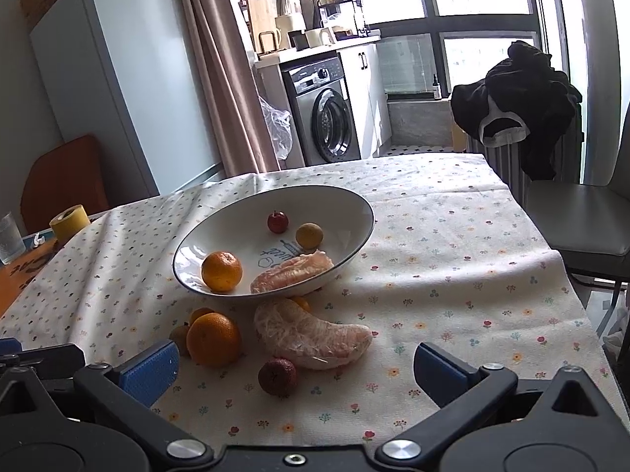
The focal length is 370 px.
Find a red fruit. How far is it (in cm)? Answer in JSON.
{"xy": [277, 378], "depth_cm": 23.5}
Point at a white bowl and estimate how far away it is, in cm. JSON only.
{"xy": [236, 229], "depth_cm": 43.6}
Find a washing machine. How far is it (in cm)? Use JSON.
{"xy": [315, 87], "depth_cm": 180.8}
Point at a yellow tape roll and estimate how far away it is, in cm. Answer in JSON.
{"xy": [72, 221], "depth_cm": 61.6}
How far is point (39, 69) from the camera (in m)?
1.093
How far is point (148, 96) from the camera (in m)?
1.057
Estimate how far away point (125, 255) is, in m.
0.497
